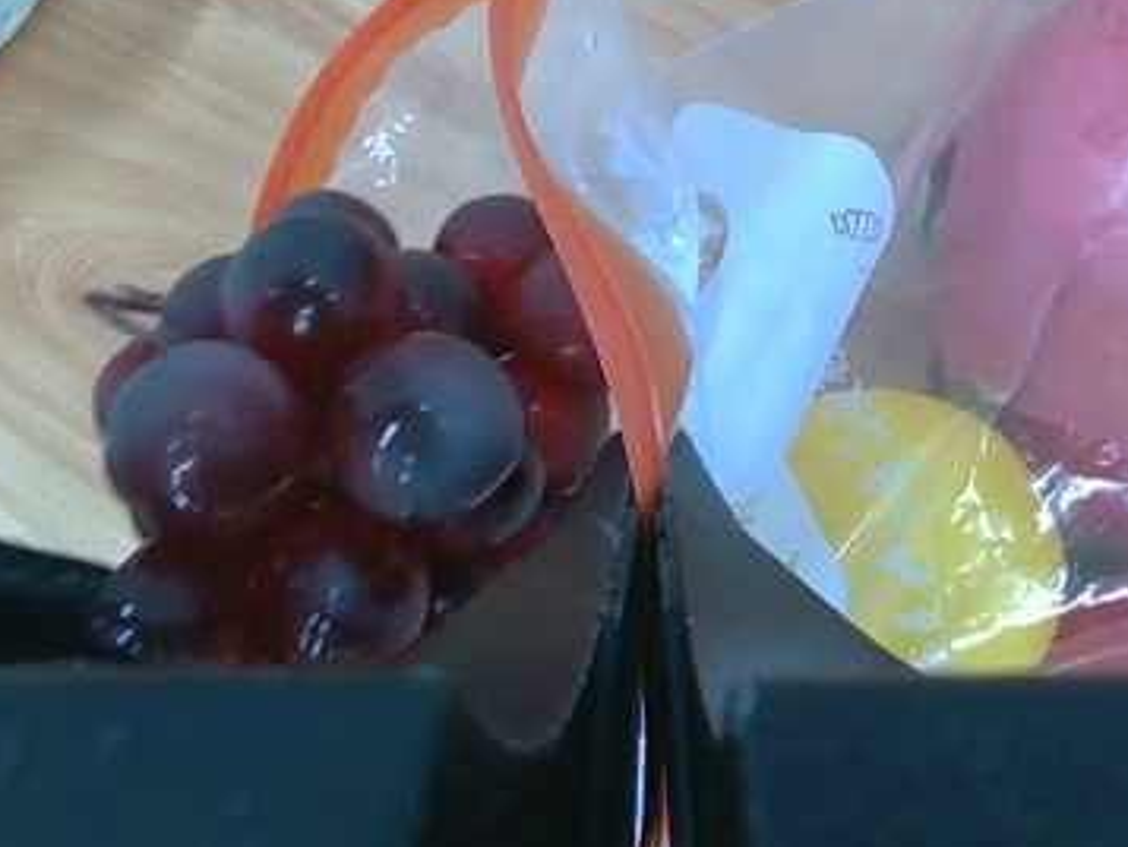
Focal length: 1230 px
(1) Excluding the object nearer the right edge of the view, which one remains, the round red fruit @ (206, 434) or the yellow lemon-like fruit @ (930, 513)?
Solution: The round red fruit
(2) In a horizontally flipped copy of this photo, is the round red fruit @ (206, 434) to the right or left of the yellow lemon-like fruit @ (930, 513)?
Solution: Right
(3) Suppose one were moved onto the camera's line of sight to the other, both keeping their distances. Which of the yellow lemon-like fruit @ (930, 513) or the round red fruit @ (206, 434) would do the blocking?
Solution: The round red fruit
